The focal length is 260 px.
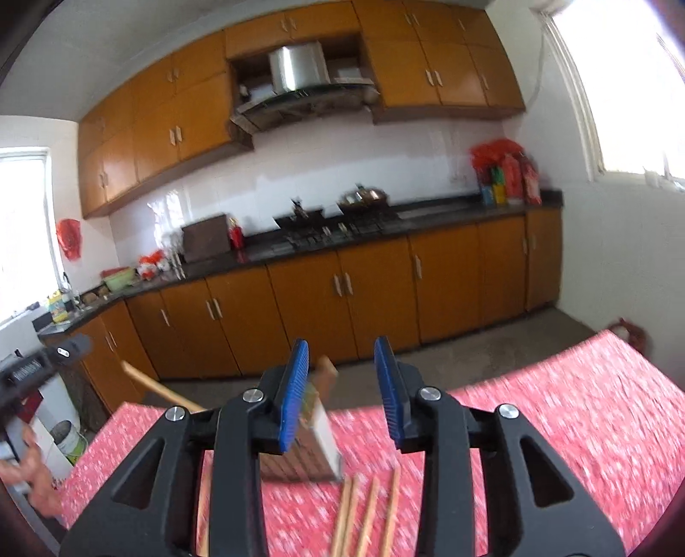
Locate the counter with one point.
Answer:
[578,420]

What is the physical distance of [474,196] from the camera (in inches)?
71.84

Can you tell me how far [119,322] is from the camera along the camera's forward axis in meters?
1.30

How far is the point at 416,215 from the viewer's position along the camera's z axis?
1.74 meters

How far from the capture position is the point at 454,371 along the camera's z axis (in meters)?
1.30

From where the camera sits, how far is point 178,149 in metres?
1.34

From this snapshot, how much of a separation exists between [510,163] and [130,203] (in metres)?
3.11

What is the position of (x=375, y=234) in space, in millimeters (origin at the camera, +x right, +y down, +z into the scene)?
(174, -226, 1351)

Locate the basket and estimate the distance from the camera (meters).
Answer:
(319,446), 0.255 meters

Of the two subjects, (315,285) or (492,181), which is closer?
(315,285)

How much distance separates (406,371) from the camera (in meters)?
0.10

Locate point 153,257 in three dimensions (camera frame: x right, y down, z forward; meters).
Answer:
(-1.592, -0.173, 1.808)

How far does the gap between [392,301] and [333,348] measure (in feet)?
1.46

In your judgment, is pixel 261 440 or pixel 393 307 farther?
pixel 393 307

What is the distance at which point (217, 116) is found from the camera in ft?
4.25

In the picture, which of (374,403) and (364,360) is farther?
(364,360)

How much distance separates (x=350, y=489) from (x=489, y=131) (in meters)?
2.39

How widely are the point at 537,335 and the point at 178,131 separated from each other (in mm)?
2700

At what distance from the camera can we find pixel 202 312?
143.2cm
